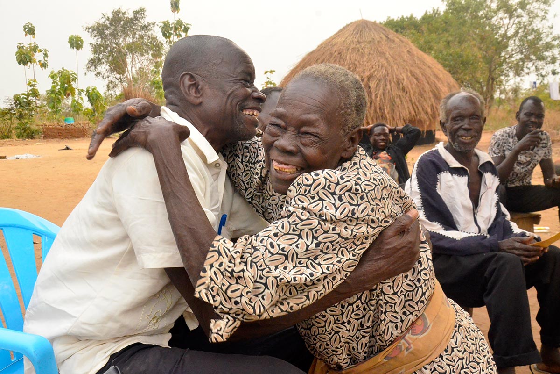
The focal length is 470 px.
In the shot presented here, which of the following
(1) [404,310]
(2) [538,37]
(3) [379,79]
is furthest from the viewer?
(2) [538,37]

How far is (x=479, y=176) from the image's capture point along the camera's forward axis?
3.51 m

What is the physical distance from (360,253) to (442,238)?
1771 mm

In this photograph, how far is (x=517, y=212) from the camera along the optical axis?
17.5 ft

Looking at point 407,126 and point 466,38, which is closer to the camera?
point 407,126

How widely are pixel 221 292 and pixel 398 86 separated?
10.4 metres

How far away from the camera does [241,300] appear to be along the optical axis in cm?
140

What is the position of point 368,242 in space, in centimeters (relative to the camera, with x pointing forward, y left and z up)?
(162, -30, -19)

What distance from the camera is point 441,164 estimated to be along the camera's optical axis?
3.40 m

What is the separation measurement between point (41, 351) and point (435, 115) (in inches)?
460

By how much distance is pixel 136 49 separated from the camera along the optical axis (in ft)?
113

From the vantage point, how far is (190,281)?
1647 mm

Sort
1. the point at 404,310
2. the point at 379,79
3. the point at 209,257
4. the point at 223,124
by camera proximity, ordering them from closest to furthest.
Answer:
the point at 209,257
the point at 404,310
the point at 223,124
the point at 379,79

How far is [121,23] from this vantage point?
3484cm

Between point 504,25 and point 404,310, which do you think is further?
point 504,25

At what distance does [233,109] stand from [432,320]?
3.88 feet

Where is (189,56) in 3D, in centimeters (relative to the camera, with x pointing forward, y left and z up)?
(202, 39, 56)

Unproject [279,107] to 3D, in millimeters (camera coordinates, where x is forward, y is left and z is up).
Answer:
(1777, 3, 301)

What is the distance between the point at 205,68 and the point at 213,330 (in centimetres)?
111

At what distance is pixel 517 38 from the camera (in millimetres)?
20359

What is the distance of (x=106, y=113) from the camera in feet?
5.92

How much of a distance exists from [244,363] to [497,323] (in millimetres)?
1872

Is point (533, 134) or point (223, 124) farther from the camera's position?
point (533, 134)
